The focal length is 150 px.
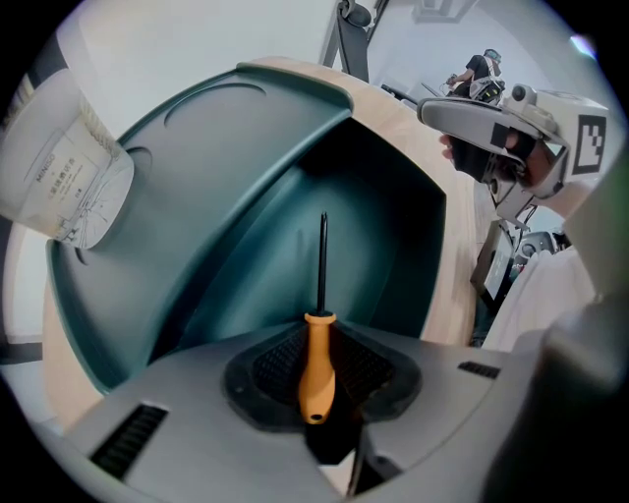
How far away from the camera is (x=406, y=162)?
0.105 metres

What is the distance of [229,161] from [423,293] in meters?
0.141

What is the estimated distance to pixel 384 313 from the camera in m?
0.111

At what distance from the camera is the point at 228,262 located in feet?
0.350

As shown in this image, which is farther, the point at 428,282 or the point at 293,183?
the point at 293,183

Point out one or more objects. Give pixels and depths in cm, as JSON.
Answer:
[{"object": "drawer", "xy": [379, 226], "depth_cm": 14.4}, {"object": "screwdriver", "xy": [316, 354], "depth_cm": 9.6}]

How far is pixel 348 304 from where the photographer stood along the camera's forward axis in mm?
120

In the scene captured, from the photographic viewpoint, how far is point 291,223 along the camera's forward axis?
0.411ft

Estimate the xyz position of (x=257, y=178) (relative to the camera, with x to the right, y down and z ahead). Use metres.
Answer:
(-0.026, -0.034, 0.063)

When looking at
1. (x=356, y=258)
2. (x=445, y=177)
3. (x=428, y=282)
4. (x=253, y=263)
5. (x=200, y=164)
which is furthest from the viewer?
(x=445, y=177)

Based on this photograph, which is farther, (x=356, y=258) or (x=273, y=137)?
(x=356, y=258)

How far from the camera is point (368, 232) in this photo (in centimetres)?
14.0

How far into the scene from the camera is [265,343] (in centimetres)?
6.6

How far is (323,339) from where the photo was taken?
0.097 m

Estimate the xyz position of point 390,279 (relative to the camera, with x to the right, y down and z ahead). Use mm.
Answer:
(72, 27, 130)

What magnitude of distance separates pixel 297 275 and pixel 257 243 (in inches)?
1.64

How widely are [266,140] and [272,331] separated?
109 mm
